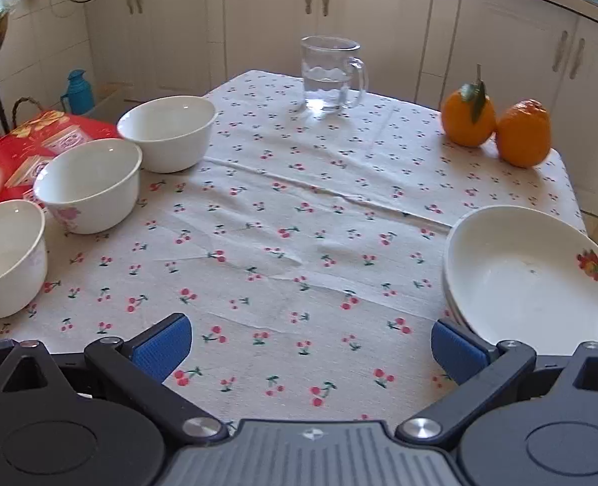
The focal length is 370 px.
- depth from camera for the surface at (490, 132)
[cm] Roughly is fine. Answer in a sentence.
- It's roughly 43 centimeters from the lens.
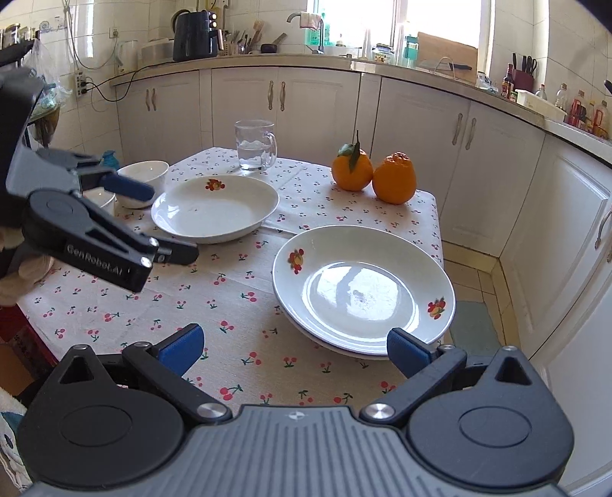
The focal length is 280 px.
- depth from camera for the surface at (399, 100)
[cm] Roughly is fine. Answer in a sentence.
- It's roughly 98 centimeters from the lens.
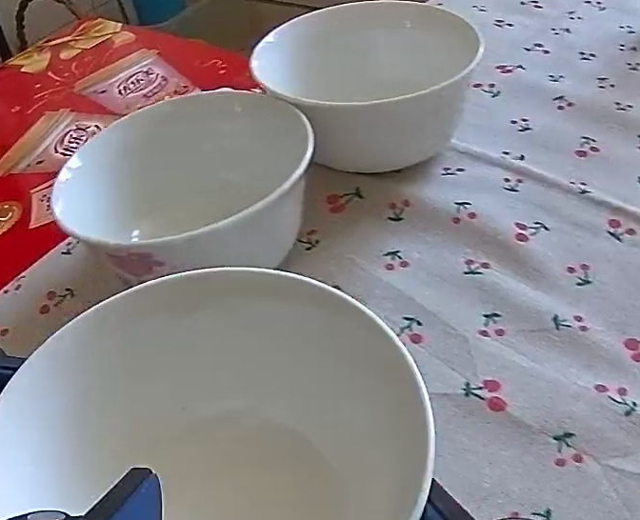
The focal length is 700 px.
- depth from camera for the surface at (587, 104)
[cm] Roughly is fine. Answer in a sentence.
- It's roughly 37 centimeters from the lens.
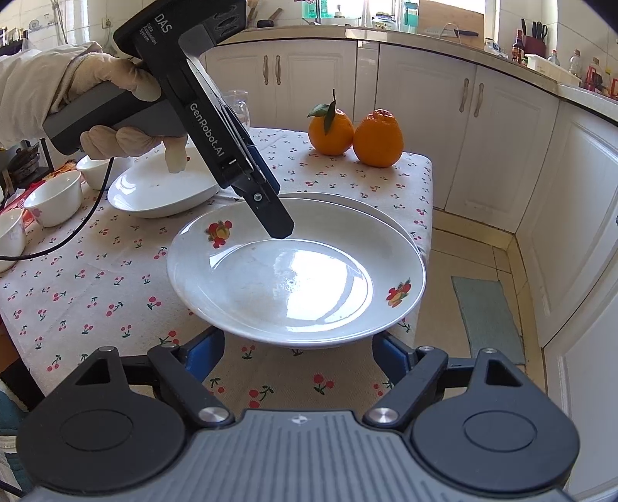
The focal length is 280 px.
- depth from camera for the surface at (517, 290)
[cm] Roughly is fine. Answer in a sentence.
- It's roughly 92 centimeters from the lens.
